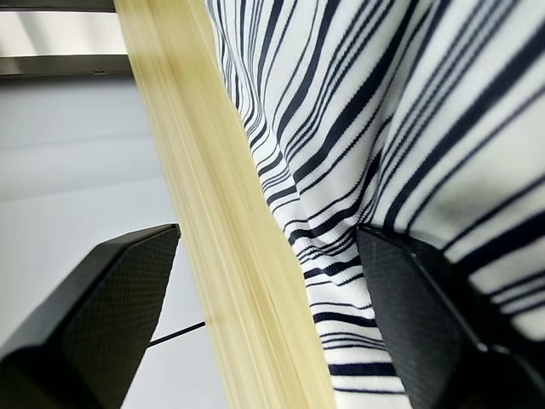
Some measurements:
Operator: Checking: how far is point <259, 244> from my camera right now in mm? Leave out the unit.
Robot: 179
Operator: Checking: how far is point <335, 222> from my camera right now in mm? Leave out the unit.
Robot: 100
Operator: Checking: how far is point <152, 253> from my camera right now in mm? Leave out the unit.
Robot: 77
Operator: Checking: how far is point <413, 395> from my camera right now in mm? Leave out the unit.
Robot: 66
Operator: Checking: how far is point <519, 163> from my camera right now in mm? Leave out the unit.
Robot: 47
